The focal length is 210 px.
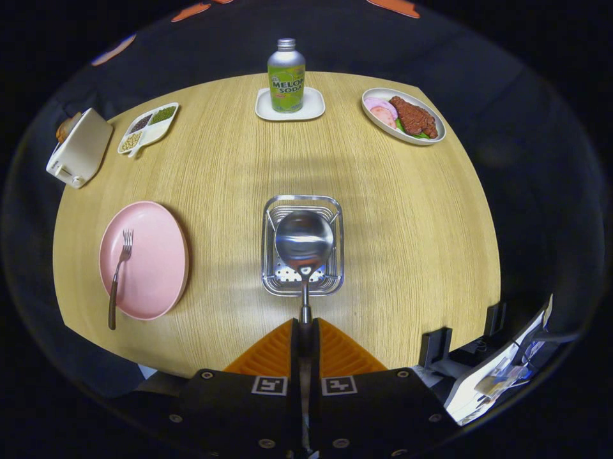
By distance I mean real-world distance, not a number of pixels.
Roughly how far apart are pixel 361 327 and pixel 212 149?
0.41 metres

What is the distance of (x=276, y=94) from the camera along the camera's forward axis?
11.33 inches

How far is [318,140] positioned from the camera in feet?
1.08

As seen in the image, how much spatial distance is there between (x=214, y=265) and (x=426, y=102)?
2.132 ft

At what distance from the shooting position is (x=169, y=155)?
31.7 cm

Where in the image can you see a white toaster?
(80, 153)

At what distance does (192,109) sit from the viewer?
346 mm

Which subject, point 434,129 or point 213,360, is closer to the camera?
point 213,360

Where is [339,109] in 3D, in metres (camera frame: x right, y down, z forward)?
(0.066, -0.278, 0.352)

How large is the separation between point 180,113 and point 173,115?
23 millimetres

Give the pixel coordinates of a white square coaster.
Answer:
[314,108]

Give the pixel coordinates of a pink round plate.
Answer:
(154, 255)

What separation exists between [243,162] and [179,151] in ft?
0.48

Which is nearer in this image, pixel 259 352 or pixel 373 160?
pixel 259 352

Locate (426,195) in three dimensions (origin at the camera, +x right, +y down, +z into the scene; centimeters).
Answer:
(20.8, -7.0, 31.6)

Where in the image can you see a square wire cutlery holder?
[333, 280]

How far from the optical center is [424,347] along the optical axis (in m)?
0.24

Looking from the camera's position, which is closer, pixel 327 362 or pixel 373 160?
pixel 327 362

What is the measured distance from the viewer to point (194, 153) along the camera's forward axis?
1.047 feet

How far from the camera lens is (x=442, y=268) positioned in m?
0.29

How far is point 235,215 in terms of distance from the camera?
29.7 cm
